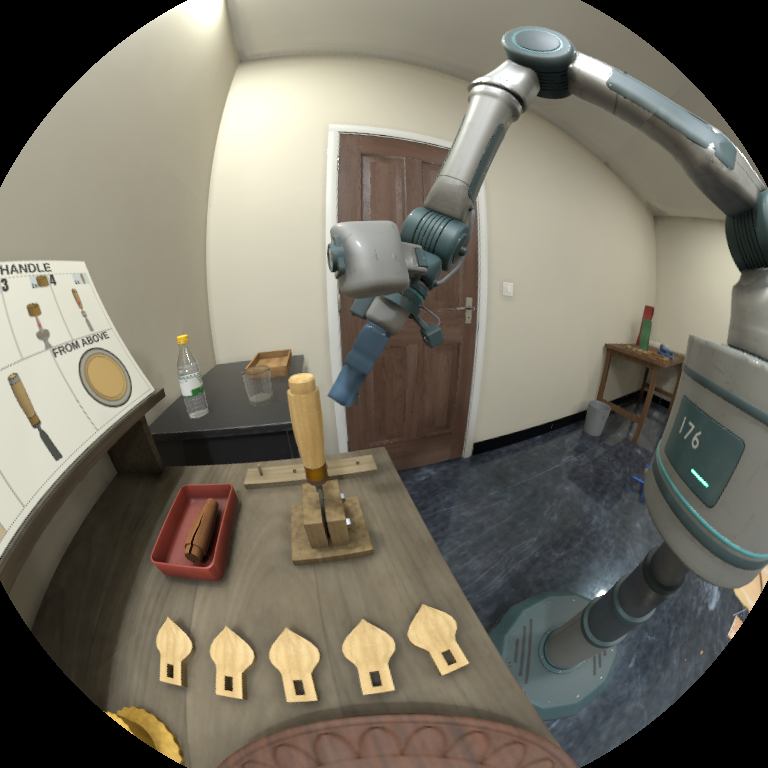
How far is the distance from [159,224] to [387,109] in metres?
1.294

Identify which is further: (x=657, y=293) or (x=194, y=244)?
(x=657, y=293)

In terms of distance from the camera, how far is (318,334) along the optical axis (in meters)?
1.212

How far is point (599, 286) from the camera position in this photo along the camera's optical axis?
164.7 cm

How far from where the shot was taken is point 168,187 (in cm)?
47.9

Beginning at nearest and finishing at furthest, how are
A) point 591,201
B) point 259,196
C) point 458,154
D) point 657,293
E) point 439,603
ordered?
point 439,603 → point 458,154 → point 259,196 → point 591,201 → point 657,293

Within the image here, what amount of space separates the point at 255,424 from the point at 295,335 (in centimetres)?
72.7

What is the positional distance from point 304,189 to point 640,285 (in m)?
3.611

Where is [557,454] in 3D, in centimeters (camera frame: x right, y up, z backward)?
(134.1, -54.5, -165.1)

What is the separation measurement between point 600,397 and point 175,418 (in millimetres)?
3139

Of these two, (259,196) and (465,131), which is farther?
(259,196)

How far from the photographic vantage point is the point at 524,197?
122.4 cm

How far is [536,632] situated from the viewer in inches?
17.41

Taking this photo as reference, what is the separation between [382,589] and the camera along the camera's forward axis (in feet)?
0.737

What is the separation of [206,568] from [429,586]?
25.2cm

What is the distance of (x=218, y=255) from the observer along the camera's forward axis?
0.946m

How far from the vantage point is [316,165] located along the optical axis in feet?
3.006

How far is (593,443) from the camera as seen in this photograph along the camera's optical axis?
1708 mm

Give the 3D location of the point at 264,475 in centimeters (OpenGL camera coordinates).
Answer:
(-20.4, -15.6, -39.3)

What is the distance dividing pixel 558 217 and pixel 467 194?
1881 millimetres

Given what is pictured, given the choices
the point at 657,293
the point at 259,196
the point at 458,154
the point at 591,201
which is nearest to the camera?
the point at 458,154

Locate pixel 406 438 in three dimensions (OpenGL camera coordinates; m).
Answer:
(0.137, -0.331, -1.552)

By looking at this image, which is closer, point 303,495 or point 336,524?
point 336,524
